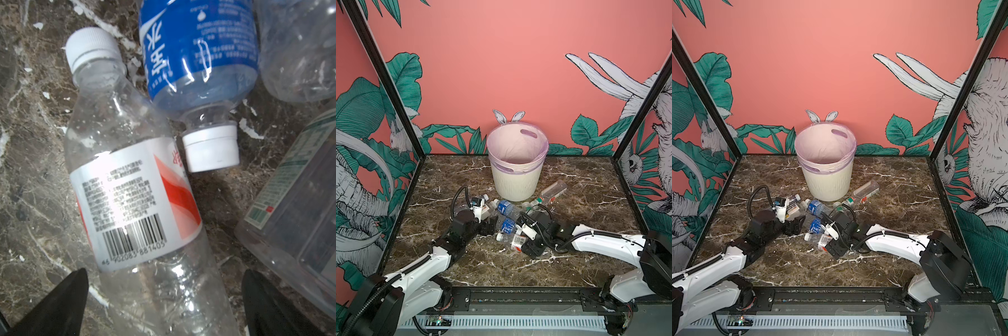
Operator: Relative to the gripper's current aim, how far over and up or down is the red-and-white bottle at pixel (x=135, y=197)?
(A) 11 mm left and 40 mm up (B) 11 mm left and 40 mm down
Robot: (A) 11 mm left and 40 mm up
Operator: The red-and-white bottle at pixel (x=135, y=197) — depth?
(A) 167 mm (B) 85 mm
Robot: (B) 85 mm
